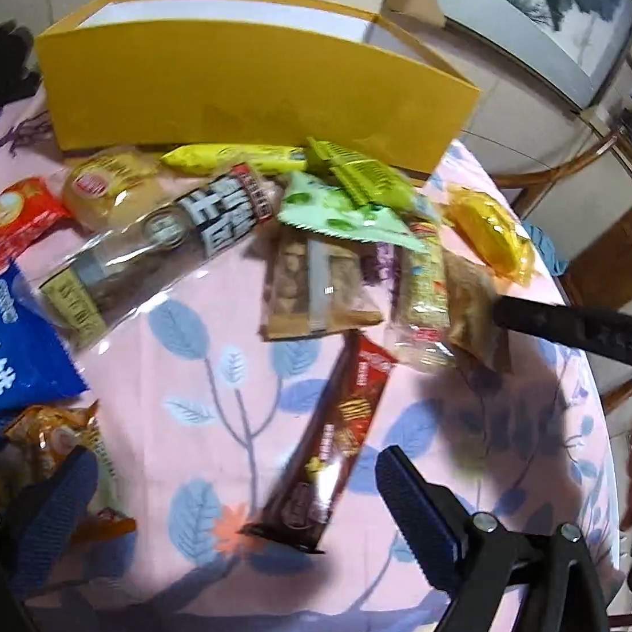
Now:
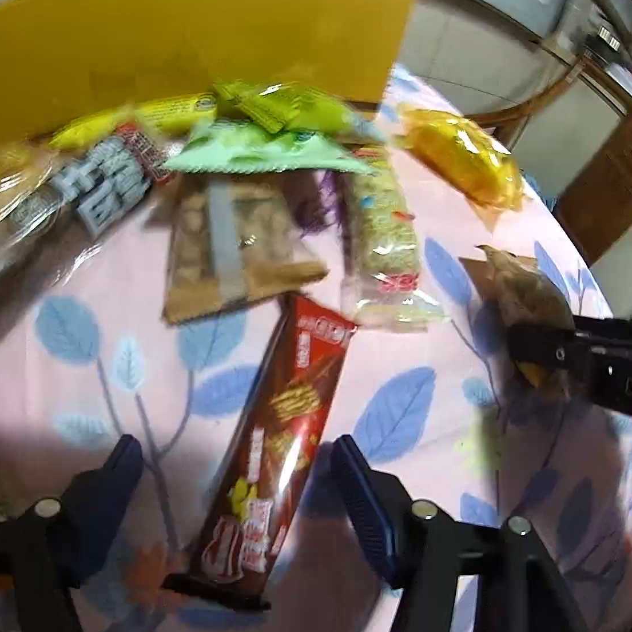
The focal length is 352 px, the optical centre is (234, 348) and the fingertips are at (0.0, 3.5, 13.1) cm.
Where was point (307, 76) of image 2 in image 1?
[381, 147]
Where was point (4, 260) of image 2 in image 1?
[134, 262]
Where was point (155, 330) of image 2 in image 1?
[253, 342]
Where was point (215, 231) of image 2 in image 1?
[312, 277]
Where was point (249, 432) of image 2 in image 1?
[322, 425]
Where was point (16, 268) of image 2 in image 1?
[146, 271]
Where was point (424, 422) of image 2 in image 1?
[433, 437]
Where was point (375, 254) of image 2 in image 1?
[415, 311]
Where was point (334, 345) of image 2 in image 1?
[382, 373]
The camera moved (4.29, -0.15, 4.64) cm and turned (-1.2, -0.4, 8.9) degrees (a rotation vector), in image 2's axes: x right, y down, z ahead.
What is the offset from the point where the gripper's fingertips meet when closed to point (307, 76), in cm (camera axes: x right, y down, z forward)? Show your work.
In image 1: (381, 147)
Lens distortion: too large to triangulate
Estimated depth ≈ 17.9 cm
Right of the camera ≈ 4.9 cm
Down from the camera ≈ -18.1 cm
From the fingertips = (right, down, depth) - fingertips = (4.9, -18.1, 17.9) - (0.0, 3.5, 13.1) = (4.9, -21.6, 4.8) cm
Between the fingers? no
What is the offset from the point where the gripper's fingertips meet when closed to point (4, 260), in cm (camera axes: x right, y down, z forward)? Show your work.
In image 1: (134, 262)
Lens distortion: too large to triangulate
Estimated depth ≈ 12.2 cm
Right of the camera ≈ -9.8 cm
Down from the camera ≈ -3.7 cm
From the fingertips = (right, down, depth) - fingertips = (-9.8, -3.7, 12.2) - (0.0, 3.5, 13.1) = (-9.8, -7.2, -0.9) cm
Between the fingers? no
